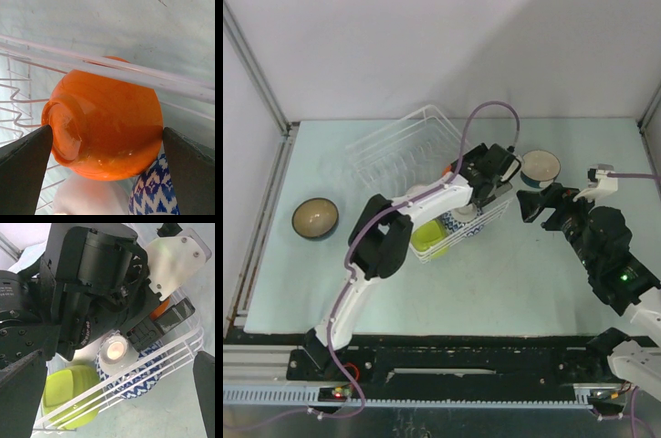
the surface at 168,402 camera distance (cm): 39.8
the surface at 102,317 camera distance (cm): 25.3
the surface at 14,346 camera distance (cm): 21.9
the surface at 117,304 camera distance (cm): 25.8
